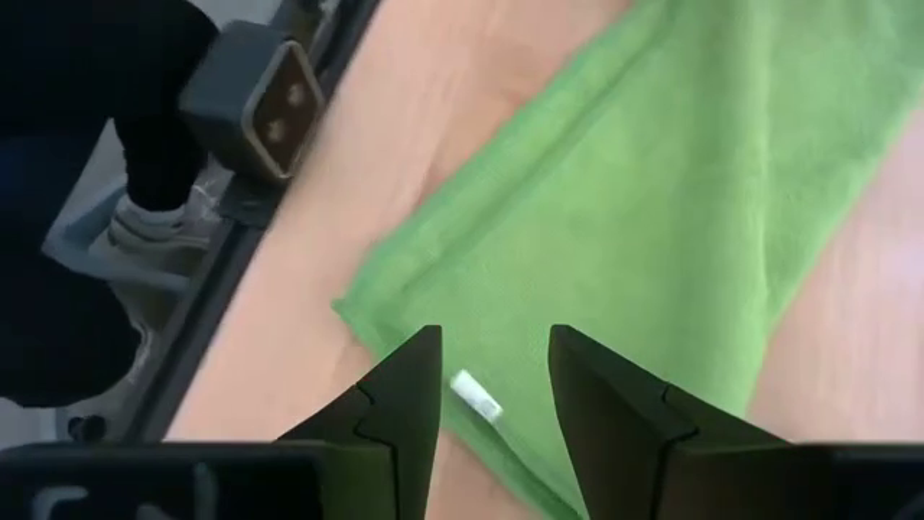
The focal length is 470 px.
Prompt: Up or down from the gripper's aim in the wrist cam: how far to the tag? [millimeters]
Response: 52mm down

Prompt: you're the gripper. is the green towel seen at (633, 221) less than 200mm from your fingertips? Yes or no?
Response: Yes

Prompt: How far do I shift left or right to line up with the tag? [millimeters]
Response: 6mm to the left

Prompt: How far does the hand need to go straight ahead to be even with the tag? [millimeters]
Response: Approx. 55mm

